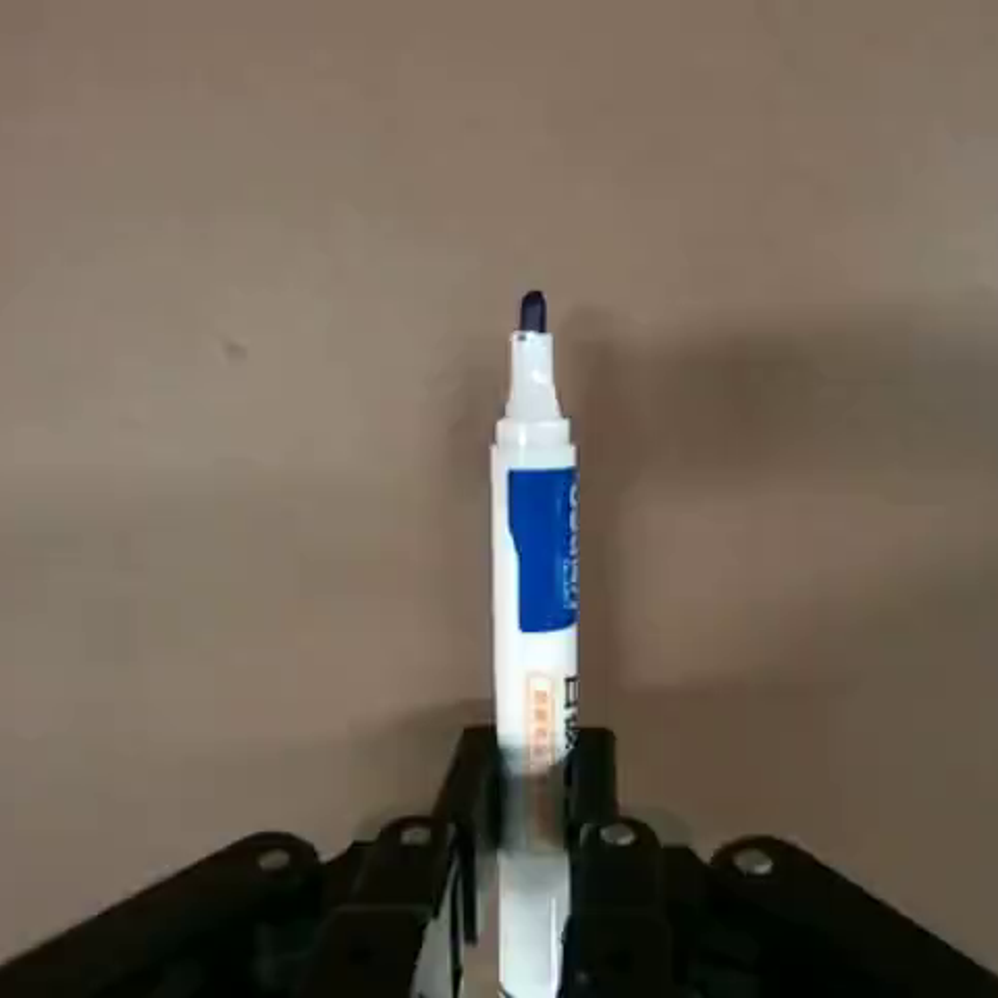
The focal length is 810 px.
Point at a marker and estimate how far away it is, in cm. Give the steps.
Position in the image: (535, 581)
Endpoints: (493, 645), (574, 644)
Span in the image = √((574 - 493)² + (645 - 644)²) = 81 px
True span ≈ 1.4 cm
Distance = focal length × true span / span in the image = 810 × 1.4 / 81 = 14.0 cm
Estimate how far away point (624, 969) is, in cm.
7.6
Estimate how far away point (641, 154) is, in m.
0.155
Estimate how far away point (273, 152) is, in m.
0.157
